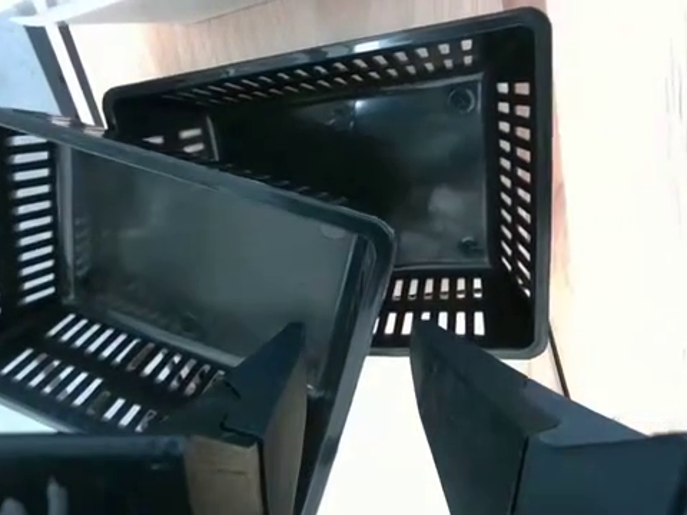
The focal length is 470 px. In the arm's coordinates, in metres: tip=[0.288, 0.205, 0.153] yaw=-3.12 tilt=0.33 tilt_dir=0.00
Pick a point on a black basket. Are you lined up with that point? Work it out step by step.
Black basket: pixel (391, 123)
Where the gripper would land: (428, 207)
Gap right in the picture ≈ -0.022 m
Gap up in the picture ≈ 0.041 m
Picture right, in the arm's axes = (cos(yaw), sin(yaw)) = (cos(-3.12), sin(-3.12)) = (-1.000, -0.022)
Picture up, in the arm's axes = (-sin(yaw), cos(yaw)) = (0.022, -1.000)
Move = gap right · picture right + gap up · picture up = -0.022 · (-1.000, -0.022) + 0.041 · (0.022, -1.000) = (0.023, -0.041) m
Target = tip + move = (0.288, 0.205) + (0.023, -0.041) = (0.311, 0.164) m
Distance to move = √(0.023² + (-0.041)²) = 0.047 m
Lined up (within 0.02 m)? 0.047 ≥ 0.02, so no
